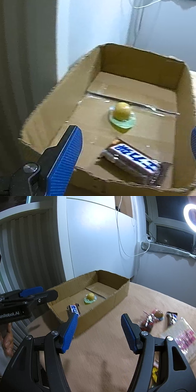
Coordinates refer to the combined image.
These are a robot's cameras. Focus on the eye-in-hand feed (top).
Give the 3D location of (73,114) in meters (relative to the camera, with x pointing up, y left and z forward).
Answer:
(-0.023, 0.034, 0.272)

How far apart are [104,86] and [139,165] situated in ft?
0.552

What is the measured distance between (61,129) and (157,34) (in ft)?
2.149

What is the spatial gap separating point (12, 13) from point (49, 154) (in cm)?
18.1

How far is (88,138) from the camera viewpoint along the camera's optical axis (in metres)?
0.239

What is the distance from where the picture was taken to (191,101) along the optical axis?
9.15 inches

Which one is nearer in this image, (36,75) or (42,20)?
(42,20)

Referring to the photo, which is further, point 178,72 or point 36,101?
point 178,72

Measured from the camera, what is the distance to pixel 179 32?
28.21 inches

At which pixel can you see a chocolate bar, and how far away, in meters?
(134,160), 0.189 meters

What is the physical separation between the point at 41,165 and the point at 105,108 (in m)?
0.207

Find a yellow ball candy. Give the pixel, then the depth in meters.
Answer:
[123,115], 0.263 meters

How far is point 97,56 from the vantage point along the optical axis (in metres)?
0.334

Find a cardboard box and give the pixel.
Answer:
(185, 95)

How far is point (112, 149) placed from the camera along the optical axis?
199 mm

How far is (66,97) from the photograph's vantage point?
0.251 metres

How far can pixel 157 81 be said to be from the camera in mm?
338

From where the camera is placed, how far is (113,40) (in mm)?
546

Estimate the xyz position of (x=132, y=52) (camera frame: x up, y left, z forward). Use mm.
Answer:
(78, -59, 332)

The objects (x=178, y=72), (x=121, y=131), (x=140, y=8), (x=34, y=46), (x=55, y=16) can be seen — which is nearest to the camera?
(x=55, y=16)
